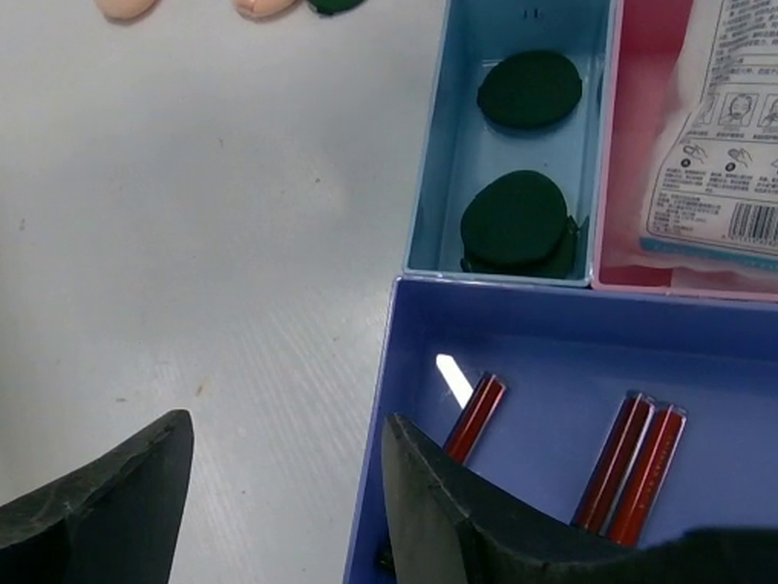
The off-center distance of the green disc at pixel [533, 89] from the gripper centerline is 13 cm to the right.
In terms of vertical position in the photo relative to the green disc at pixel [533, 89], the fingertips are further down.
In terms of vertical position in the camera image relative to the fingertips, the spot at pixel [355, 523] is further down.
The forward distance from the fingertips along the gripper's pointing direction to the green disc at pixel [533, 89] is 23 cm.
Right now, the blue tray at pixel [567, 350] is 19 cm from the gripper tips.
